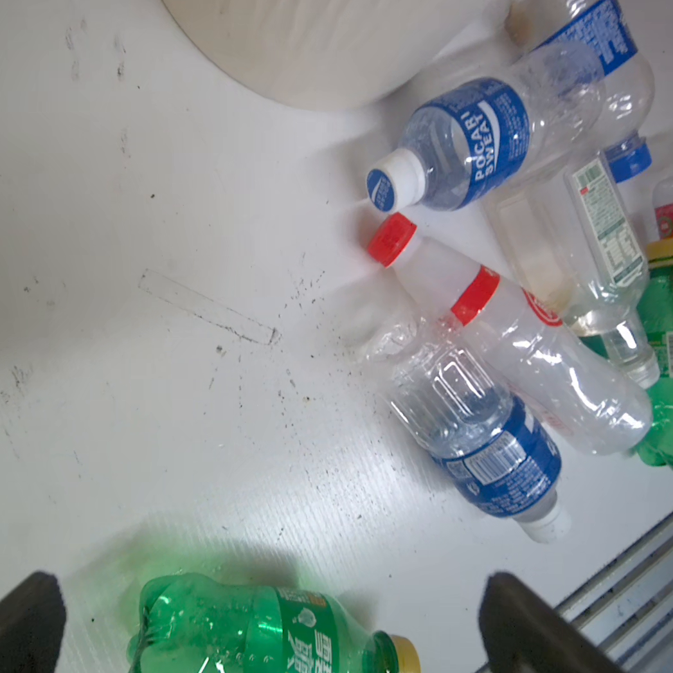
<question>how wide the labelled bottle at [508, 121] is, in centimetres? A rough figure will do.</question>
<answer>approximately 6 cm</answer>
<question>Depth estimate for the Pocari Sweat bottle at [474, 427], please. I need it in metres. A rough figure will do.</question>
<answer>approximately 0.24 m</answer>
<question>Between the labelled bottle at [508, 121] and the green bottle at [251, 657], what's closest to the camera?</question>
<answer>the green bottle</answer>
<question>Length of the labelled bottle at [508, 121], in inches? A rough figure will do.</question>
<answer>approximately 7 in</answer>
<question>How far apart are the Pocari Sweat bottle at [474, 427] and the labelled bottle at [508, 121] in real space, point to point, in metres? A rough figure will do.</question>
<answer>approximately 0.16 m</answer>
